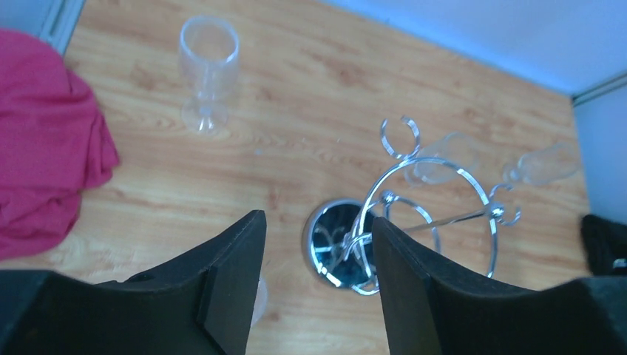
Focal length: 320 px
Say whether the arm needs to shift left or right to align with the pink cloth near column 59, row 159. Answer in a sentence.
For the pink cloth, it's left.
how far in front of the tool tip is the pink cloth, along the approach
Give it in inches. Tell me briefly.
About 6.8 inches along the axis.
